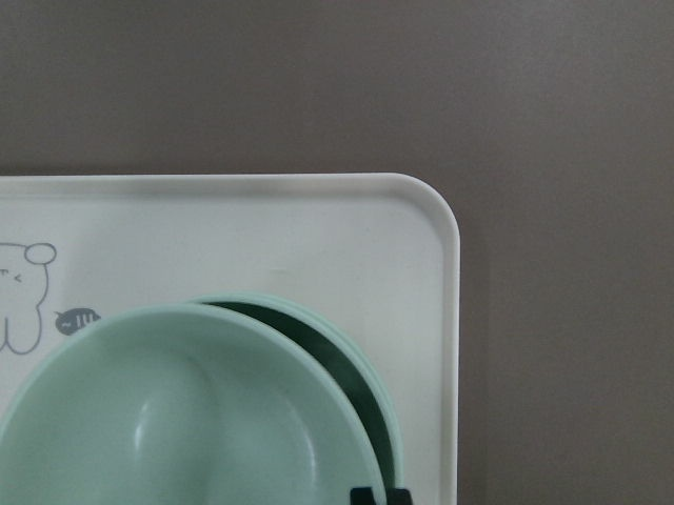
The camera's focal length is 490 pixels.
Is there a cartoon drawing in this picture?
Yes, there is.
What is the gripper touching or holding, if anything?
The dark tips at the bottom edge are at the rim of a pale green bowl, though it's unclear whether they are gripping it.
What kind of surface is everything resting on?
A plain grey-brown surface
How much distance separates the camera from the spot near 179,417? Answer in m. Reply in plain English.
Depth: 0.210 metres.
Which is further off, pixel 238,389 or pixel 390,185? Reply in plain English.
Pixel 390,185.
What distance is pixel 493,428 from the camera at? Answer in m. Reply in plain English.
0.242 metres.
